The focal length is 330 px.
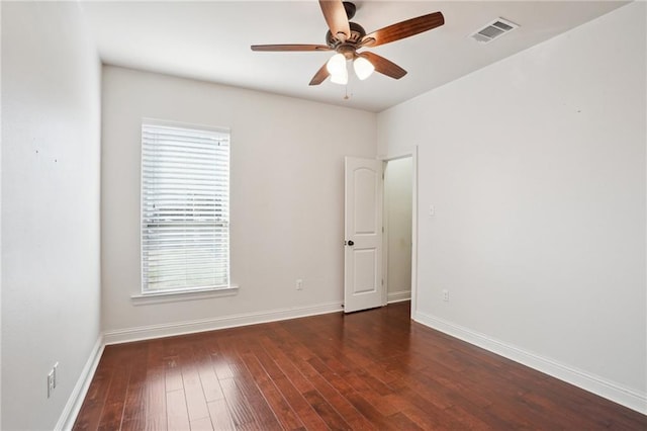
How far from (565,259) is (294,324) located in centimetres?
286

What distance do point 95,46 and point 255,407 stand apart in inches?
129

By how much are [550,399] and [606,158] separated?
184 cm

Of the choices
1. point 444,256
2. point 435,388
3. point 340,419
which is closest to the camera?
point 340,419

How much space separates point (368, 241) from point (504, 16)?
2.97m

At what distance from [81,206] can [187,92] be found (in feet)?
6.03

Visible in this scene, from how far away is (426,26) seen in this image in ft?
6.59

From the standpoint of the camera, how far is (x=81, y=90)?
2.43m

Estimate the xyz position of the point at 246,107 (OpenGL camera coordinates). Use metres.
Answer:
(-0.94, 1.31, -4.02)

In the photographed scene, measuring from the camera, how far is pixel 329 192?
456 centimetres

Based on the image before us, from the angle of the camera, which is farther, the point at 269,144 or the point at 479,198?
the point at 269,144

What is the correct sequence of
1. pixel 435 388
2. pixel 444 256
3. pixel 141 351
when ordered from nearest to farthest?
pixel 435 388 < pixel 141 351 < pixel 444 256

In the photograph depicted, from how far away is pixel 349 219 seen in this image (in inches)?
179

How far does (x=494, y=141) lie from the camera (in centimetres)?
331

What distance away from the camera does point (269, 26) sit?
104 inches

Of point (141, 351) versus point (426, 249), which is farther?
point (426, 249)

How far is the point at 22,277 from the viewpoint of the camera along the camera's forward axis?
4.67ft

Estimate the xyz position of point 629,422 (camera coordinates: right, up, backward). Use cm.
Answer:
(200, -135, -216)

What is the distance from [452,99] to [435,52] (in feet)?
2.77

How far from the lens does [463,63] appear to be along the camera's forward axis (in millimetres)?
3275

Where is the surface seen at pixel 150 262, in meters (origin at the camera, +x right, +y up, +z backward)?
(-1.85, -0.50, -3.54)

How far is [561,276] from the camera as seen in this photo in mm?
2748

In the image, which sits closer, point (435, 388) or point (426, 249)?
point (435, 388)
